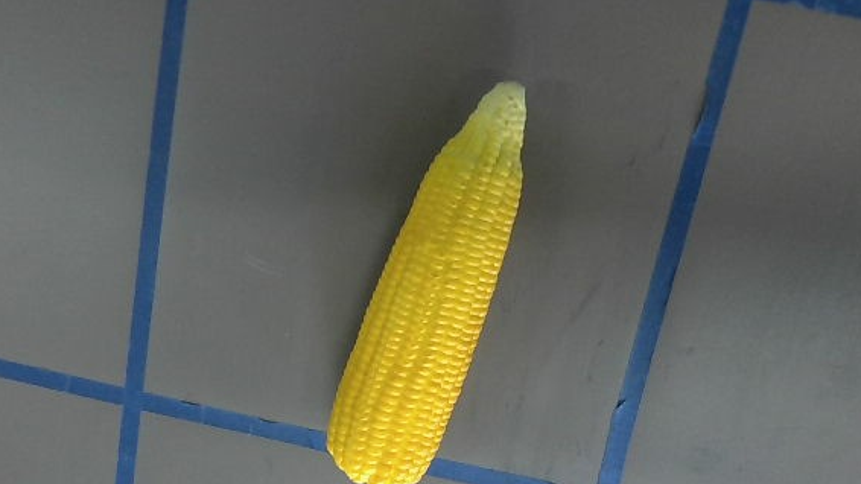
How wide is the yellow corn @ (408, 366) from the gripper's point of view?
My estimate is 4.6 centimeters.

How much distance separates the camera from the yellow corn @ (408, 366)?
The yellow corn @ (408, 366) sits about 29.1 centimeters away.

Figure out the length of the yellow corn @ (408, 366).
17.8 centimeters end to end.

